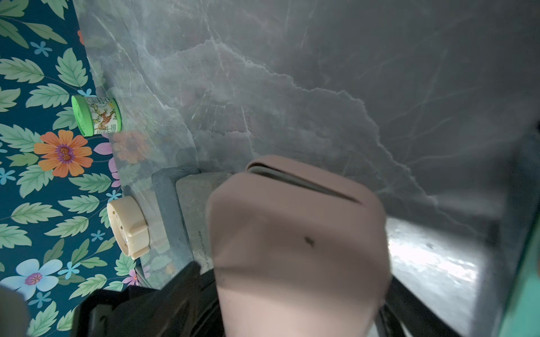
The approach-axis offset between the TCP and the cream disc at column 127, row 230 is 8.9 inches.
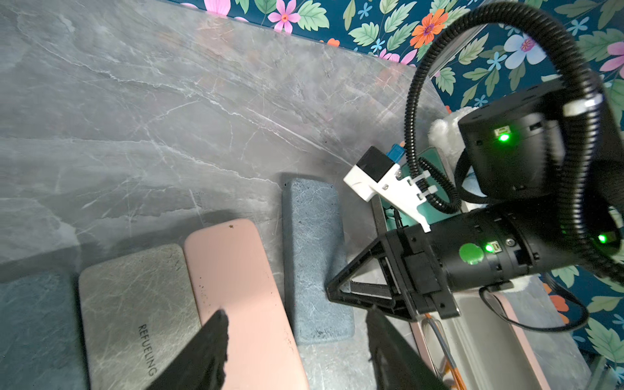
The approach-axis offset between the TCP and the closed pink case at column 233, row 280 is 3.0 inches.
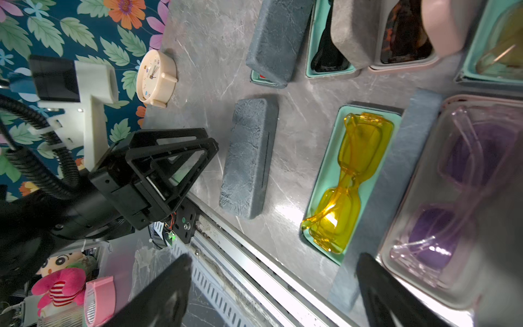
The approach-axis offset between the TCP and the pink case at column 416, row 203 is 3.1 inches.
